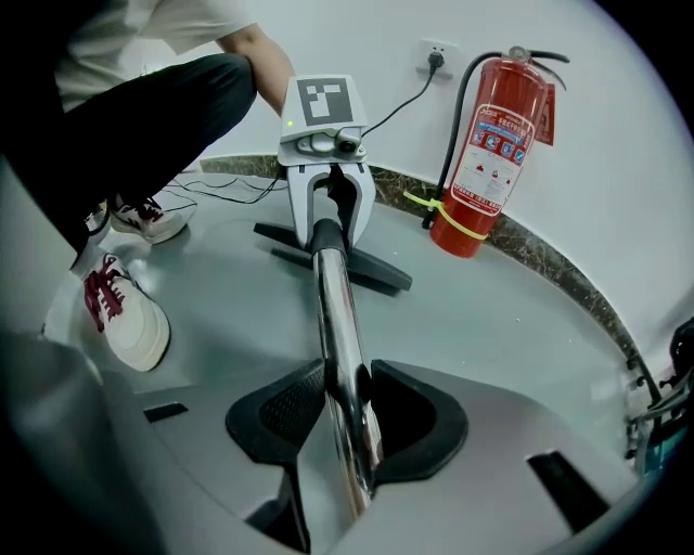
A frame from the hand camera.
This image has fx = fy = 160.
Question: quick q: the spot at (298,383) farther from cam than the spot at (345,300)? Write 1 for yes and 0 for no.
Answer: 0

Question: How far is the wand at (337,348) from me, looking through this camera?
Answer: Roughly 11.1 centimeters.

Question: Distance between the wand at (337,348) and the spot at (345,361) please
Answer: Roughly 1.1 centimeters.

Question: checking depth order, the spot at (388,274) or the spot at (310,341) nearer the camera?
Answer: The spot at (310,341).

Question: I need to know: is the spot at (345,361) nearer the camera than the spot at (359,139) is? Write 1 for yes and 0 for no.
Answer: 1

